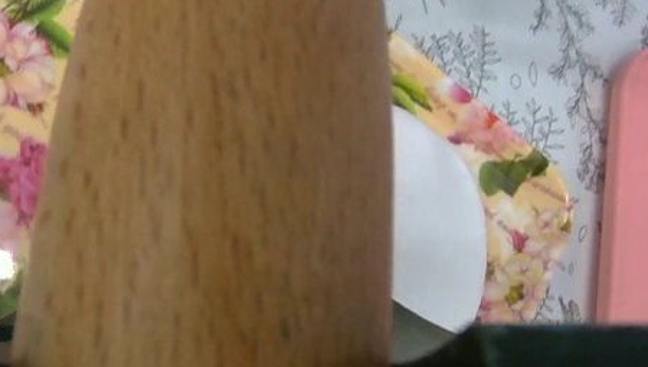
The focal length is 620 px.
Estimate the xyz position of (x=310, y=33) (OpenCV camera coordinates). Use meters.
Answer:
(-0.001, -0.013, 0.056)

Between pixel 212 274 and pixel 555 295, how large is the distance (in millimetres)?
273

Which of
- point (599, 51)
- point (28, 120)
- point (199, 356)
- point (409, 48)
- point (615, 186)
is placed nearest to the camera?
point (199, 356)

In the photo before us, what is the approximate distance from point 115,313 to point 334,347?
0.060 ft

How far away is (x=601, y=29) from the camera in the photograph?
1.083 feet

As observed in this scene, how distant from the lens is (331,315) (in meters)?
0.05

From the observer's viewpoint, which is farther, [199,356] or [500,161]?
[500,161]

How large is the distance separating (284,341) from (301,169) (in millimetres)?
14

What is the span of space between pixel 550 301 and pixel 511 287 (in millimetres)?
33

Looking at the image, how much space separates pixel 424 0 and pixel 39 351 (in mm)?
265

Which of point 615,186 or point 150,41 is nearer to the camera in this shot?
point 150,41

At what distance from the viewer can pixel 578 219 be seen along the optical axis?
12.07 inches

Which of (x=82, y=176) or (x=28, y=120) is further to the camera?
(x=28, y=120)

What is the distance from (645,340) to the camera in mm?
38

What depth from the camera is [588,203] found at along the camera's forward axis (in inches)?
12.23

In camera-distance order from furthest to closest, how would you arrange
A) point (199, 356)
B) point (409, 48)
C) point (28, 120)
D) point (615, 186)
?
1. point (615, 186)
2. point (409, 48)
3. point (28, 120)
4. point (199, 356)

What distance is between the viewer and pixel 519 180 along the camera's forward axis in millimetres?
281

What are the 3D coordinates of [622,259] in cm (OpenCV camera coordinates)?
(13.3, 3.4, 31.0)

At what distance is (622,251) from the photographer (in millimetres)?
311

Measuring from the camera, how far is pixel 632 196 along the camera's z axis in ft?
1.04

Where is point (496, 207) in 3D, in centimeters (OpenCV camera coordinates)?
(7.1, 1.0, 28.0)

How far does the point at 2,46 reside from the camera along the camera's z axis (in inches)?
7.97
